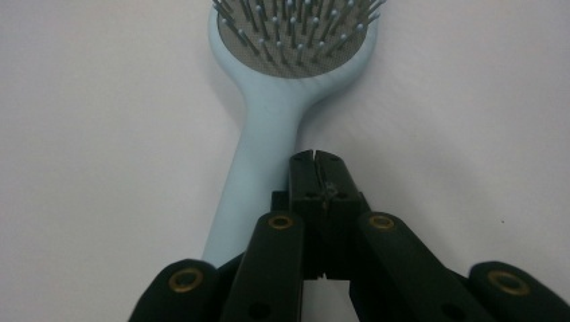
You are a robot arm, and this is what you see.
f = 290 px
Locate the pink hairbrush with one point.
No pink hairbrush visible.
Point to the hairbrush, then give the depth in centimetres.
(269, 134), 9cm
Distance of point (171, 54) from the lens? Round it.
Around 14cm.
